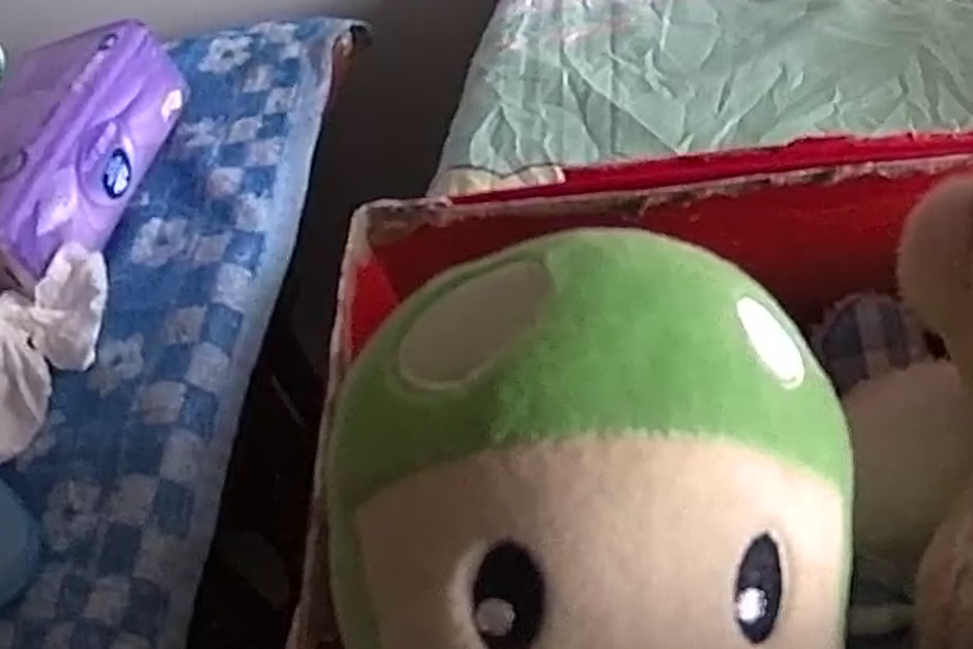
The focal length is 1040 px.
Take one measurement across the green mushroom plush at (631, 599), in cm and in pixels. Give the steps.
Real span ≈ 7.2 cm
Endpoints: (333, 599), (848, 599)
Apparent span = 848 - 333 = 515 px
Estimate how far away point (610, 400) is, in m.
0.125
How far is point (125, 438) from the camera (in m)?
0.387
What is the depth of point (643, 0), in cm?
50.4
